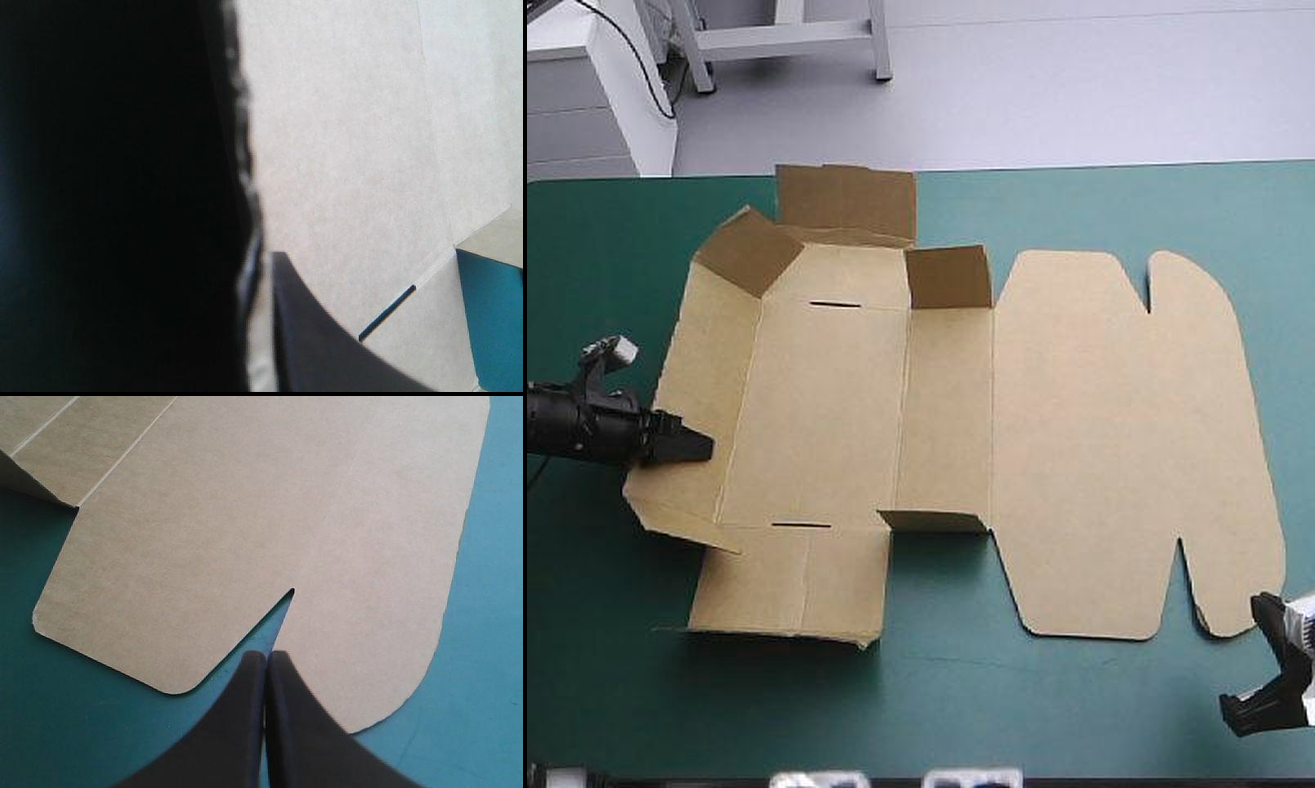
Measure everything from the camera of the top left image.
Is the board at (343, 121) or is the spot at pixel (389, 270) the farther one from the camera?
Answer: The spot at pixel (389, 270) is further away.
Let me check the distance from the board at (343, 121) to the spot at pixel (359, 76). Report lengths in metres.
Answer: Looks like 0.029 m.
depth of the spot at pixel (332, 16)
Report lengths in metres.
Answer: 0.199 m, roughly.
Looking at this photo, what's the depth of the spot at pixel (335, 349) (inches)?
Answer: Around 2.7 in.
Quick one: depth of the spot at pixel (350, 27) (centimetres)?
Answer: Its depth is about 20.9 cm.
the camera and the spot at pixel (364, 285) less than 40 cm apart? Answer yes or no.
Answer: Yes
